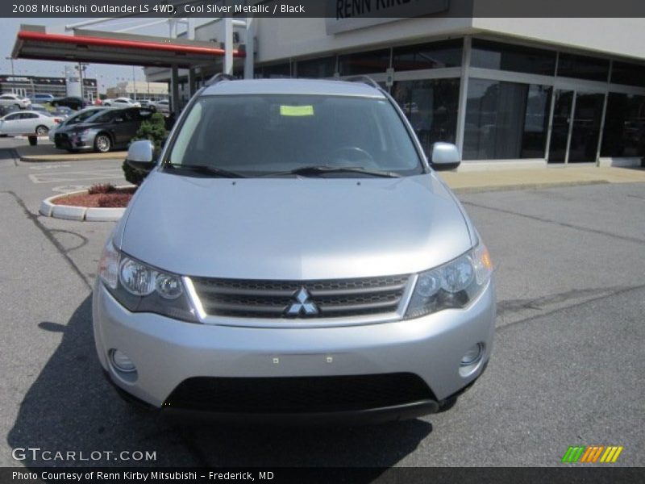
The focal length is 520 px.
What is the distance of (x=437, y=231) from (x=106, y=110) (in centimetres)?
1951

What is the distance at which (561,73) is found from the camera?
15797 mm

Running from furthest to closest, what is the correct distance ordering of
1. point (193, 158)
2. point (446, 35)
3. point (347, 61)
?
1. point (347, 61)
2. point (446, 35)
3. point (193, 158)

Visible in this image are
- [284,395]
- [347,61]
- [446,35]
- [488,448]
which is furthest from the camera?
[347,61]

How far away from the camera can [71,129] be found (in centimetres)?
1880

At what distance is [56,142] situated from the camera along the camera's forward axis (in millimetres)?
19219

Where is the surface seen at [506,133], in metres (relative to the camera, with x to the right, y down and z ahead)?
(5.32, -3.13, 15.15)

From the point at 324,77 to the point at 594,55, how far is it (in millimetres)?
8767

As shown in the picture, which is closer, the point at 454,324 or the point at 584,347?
the point at 454,324

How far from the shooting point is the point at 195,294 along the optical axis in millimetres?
2217

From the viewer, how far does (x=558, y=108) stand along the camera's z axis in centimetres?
1623

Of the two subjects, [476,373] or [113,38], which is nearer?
[476,373]

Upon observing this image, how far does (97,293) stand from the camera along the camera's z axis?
2.50 metres

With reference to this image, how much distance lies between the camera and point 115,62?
23.1 meters

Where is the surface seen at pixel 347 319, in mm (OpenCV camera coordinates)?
(107, 328, 2207)

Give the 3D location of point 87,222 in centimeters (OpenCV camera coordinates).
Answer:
(-342, -29, 762)

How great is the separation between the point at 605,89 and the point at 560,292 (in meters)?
15.3

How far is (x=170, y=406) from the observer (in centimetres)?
221

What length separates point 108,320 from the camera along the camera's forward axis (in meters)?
2.33

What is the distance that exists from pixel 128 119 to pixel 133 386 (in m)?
19.5

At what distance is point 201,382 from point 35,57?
22.4 m

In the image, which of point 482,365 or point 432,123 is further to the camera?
point 432,123

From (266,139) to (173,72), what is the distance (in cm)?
2330
